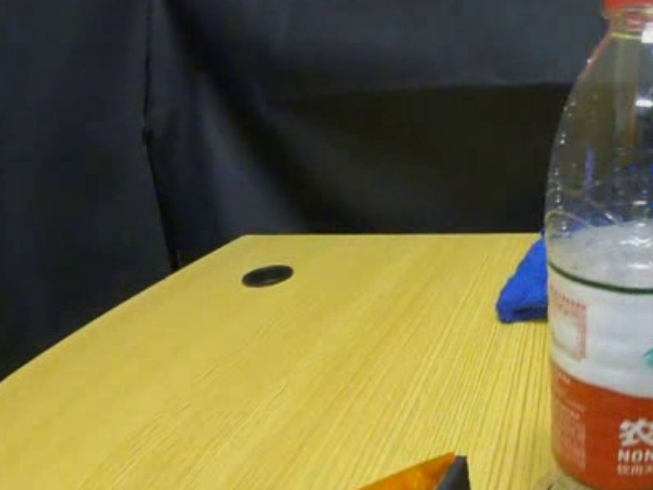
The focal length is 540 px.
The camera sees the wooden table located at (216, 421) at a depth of 28.0 cm.
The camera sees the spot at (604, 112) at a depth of 11.1 cm.
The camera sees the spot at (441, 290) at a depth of 40.9 cm.
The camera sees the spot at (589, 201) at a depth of 11.7 cm.
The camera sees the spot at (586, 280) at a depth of 12.2 cm.
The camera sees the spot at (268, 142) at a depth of 65.0 cm.
